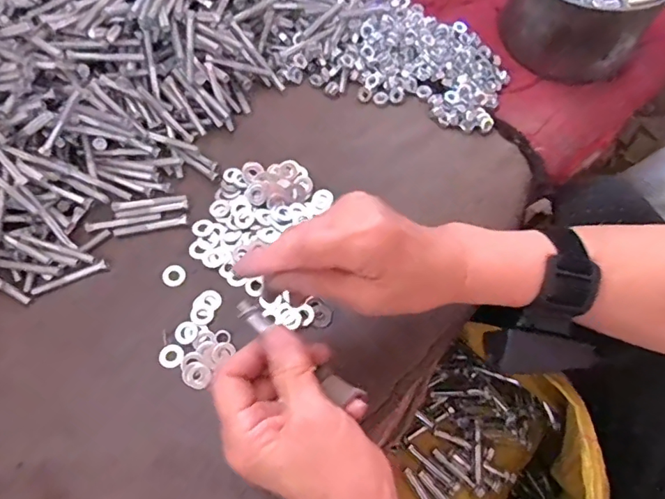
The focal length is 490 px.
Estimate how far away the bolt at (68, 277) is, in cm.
36.6
